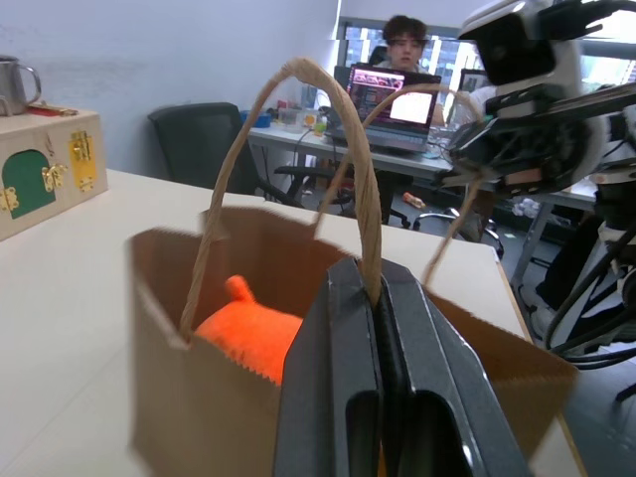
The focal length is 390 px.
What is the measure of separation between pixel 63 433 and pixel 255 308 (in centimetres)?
19.3

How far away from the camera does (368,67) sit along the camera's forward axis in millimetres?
1125

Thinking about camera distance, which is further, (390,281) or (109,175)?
(109,175)

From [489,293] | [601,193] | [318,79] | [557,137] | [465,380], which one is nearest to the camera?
[465,380]

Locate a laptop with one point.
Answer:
[390, 108]

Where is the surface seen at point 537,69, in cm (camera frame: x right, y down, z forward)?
(13.1, -10.2, 22.9)

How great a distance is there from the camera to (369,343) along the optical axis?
6.3 cm

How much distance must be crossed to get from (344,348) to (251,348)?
0.539 ft

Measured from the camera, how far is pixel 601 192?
0.344m

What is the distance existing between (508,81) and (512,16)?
0.125 ft

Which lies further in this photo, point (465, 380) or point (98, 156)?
point (98, 156)

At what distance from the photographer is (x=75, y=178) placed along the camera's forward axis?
2.226 feet

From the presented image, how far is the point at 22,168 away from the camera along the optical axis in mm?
582

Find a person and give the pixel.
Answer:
[396, 41]

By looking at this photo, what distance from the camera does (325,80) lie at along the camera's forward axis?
88mm

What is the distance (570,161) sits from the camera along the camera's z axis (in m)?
0.231

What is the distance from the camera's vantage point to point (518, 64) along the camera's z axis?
0.231 meters

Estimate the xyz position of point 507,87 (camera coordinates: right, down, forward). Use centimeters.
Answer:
(11.8, -9.5, 23.9)

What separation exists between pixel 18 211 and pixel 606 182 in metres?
0.730
